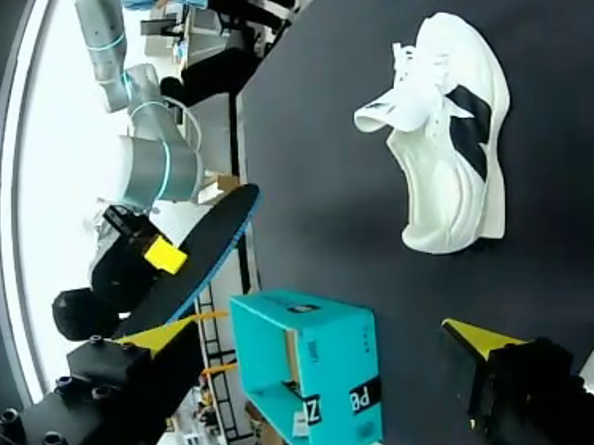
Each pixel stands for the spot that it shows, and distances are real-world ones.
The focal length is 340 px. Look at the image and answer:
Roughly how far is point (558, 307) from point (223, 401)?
375.7 centimetres

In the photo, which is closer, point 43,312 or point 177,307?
point 177,307

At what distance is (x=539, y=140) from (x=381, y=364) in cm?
45.1

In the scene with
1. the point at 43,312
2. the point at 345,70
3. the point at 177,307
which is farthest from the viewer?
the point at 43,312

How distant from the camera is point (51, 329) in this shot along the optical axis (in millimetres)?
2499

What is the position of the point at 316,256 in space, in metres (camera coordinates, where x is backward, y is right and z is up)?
(-0.739, 0.043, -0.076)

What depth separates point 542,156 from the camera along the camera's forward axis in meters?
0.28

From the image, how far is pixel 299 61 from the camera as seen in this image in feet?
2.44

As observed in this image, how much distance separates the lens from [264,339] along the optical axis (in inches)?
35.00

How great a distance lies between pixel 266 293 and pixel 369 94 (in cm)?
55.2

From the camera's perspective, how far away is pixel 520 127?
0.989ft

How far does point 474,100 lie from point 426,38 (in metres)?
0.10

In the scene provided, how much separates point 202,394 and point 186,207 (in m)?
1.84

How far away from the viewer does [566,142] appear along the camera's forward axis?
253 mm

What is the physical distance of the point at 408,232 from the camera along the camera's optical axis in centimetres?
33.8

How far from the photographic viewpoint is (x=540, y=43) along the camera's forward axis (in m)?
0.25

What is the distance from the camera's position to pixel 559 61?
0.24 meters

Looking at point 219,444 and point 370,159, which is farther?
point 219,444

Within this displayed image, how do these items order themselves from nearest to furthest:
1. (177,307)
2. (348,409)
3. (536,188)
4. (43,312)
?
(177,307) < (536,188) < (348,409) < (43,312)

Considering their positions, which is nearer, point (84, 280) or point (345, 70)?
point (345, 70)

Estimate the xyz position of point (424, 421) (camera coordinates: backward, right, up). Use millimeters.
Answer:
(-458, 203, -336)

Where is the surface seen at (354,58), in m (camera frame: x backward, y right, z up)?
(-0.552, 0.103, 0.298)

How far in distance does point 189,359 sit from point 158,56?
381.2 cm
